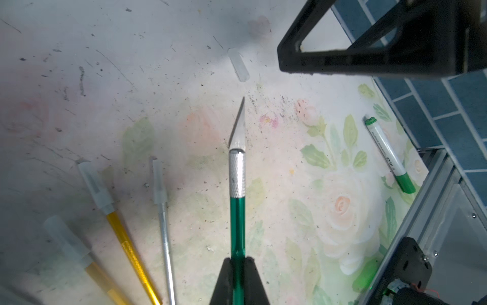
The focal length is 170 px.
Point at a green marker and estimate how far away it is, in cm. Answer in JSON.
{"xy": [403, 179], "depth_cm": 28.0}
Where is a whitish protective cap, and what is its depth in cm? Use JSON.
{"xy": [102, 198], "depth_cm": 14.9}
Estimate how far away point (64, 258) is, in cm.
14.1
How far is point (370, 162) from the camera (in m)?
0.28
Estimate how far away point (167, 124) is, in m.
0.18
